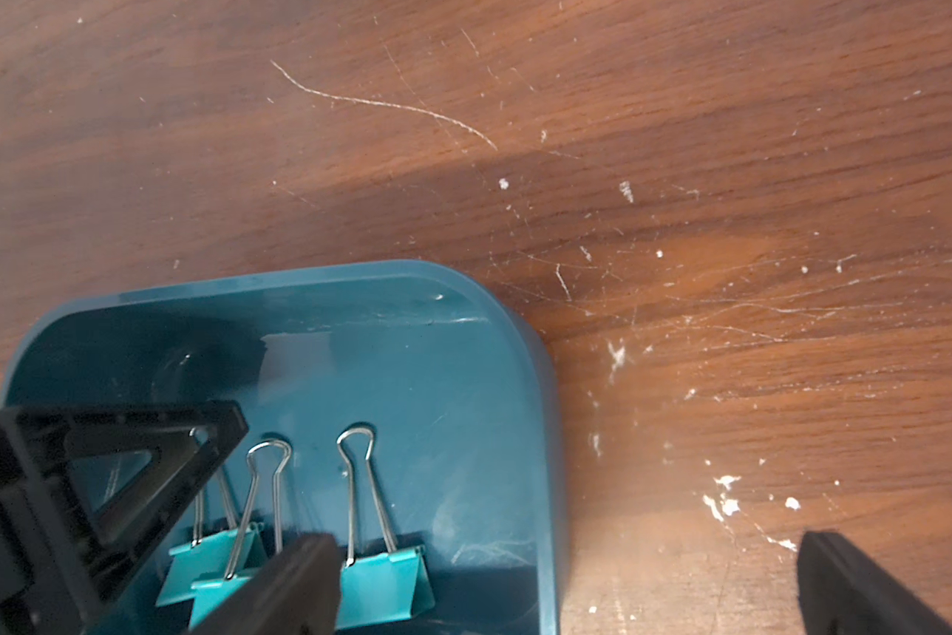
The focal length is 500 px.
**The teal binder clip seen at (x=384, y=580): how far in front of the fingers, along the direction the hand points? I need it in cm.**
Approximately 8.0 cm.

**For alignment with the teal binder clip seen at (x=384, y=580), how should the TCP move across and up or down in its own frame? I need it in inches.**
Left 2.9 in, then down 4.9 in.

